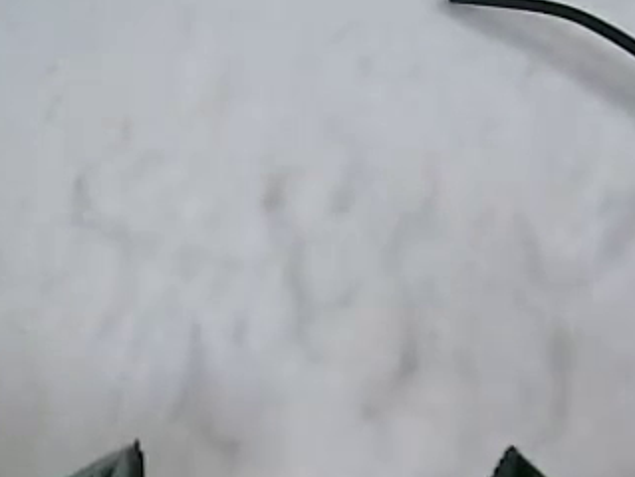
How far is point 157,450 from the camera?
0.636ft

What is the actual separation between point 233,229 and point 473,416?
0.072m

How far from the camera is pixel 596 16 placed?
24.6 centimetres

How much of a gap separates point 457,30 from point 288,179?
0.063 metres

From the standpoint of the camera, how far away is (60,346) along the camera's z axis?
206 mm

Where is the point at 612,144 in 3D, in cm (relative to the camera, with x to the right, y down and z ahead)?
(7.0, -2.2, 23.2)

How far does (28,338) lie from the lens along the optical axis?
0.680 ft

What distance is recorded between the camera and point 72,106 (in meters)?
0.241

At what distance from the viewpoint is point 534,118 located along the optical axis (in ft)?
0.772

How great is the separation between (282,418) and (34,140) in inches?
4.03

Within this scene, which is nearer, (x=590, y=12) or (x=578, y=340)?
(x=578, y=340)

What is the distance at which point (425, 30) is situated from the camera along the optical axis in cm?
25.0

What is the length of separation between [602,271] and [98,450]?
0.397 ft

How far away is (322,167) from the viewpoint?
0.754 feet

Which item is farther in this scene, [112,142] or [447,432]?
[112,142]

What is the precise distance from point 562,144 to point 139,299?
110mm

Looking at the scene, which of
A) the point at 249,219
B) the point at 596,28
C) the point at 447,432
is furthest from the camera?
the point at 596,28

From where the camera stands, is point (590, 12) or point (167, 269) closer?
point (167, 269)

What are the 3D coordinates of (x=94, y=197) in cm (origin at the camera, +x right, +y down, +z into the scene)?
(-5.7, -1.1, 22.7)

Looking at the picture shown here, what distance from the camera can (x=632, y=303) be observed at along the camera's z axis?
21.1cm

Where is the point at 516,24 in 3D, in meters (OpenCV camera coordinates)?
(0.051, -0.056, 0.251)

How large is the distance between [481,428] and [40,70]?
0.151 metres

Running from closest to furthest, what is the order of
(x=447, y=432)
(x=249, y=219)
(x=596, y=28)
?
(x=447, y=432)
(x=249, y=219)
(x=596, y=28)
